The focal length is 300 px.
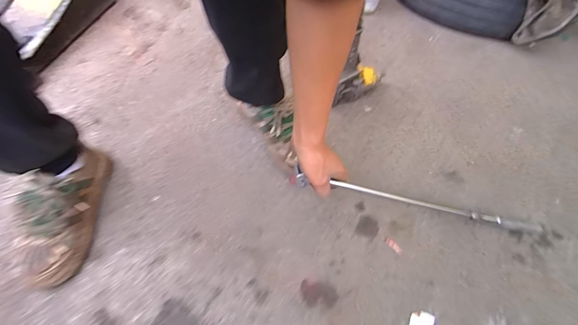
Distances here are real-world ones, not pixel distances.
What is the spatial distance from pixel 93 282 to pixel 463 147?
0.80 metres

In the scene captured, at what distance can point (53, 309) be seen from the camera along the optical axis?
0.47 metres

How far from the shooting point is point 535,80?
95.0cm

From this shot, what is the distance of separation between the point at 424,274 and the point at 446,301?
0.05 m

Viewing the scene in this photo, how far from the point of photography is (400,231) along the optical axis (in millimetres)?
569

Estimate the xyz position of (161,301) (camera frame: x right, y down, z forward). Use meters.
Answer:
(-0.204, 0.223, 0.478)

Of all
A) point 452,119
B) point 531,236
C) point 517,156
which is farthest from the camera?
point 452,119

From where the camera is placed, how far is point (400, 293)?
0.50 metres

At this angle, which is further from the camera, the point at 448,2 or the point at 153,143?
the point at 448,2

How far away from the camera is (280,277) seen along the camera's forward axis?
507 millimetres

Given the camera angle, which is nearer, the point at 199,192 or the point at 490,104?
the point at 199,192

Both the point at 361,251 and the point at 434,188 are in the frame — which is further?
the point at 434,188

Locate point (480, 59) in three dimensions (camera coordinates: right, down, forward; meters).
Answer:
(0.640, -0.343, 1.000)

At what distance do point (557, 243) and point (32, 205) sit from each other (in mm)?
918

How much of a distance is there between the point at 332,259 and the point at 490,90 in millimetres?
712

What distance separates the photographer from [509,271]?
52.9cm

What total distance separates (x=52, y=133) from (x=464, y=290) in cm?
67.7

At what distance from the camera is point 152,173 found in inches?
24.52

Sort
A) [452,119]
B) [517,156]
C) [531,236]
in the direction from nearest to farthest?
[531,236] → [517,156] → [452,119]

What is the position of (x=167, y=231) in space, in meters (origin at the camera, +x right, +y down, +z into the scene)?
(-0.220, 0.124, 0.543)

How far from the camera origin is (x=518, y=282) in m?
0.52

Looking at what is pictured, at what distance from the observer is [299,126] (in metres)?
0.41
